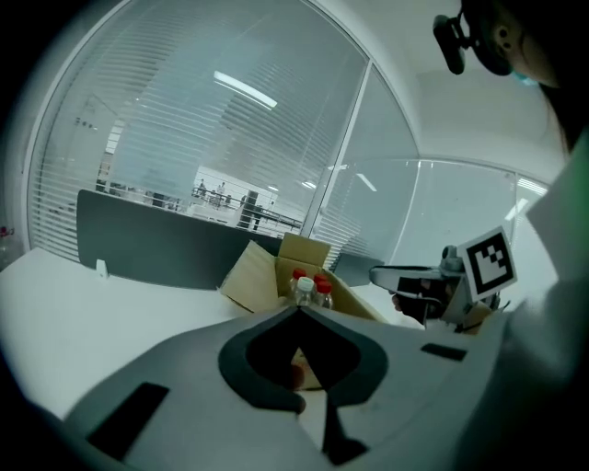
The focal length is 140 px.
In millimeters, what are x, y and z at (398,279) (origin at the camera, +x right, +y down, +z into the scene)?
(137, 58, 158)

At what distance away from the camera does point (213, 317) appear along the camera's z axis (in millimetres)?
337

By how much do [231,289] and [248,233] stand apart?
314mm

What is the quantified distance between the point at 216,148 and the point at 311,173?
1.270 feet

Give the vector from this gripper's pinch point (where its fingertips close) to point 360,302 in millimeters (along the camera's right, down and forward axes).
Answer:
(148, 108, 192)

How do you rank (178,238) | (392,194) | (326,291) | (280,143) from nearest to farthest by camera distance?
(326,291) → (178,238) → (280,143) → (392,194)

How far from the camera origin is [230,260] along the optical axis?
1.464ft

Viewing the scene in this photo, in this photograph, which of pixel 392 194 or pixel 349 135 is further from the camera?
pixel 392 194

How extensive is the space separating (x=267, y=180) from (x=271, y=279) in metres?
0.374

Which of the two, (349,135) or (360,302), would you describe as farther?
(349,135)

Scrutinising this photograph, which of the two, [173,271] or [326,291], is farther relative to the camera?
[173,271]

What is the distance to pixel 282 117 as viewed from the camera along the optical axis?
43.5 cm

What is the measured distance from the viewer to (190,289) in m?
0.395

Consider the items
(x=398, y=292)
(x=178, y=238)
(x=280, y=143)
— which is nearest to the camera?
(x=398, y=292)

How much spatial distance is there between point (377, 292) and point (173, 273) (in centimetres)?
135.0

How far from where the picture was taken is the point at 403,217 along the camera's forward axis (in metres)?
1.308

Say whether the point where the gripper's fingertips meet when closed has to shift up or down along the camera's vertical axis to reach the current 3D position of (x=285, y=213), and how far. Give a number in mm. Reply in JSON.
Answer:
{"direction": "up", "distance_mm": 148}

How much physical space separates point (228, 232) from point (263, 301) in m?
0.304

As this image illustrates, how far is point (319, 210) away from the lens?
61.6 cm

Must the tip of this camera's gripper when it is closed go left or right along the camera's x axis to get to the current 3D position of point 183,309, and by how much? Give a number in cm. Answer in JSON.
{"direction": "left", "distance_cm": 33.3}

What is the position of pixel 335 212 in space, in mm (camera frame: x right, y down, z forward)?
(202, -120, 697)

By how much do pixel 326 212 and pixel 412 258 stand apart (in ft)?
4.182

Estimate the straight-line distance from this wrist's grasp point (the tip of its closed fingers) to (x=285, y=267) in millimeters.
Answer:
361

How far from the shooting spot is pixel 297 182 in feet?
1.839

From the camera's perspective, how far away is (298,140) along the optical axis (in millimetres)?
497

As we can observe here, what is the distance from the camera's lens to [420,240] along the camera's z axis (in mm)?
1188

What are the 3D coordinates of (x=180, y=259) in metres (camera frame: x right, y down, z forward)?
(-0.358, 0.074, 0.355)
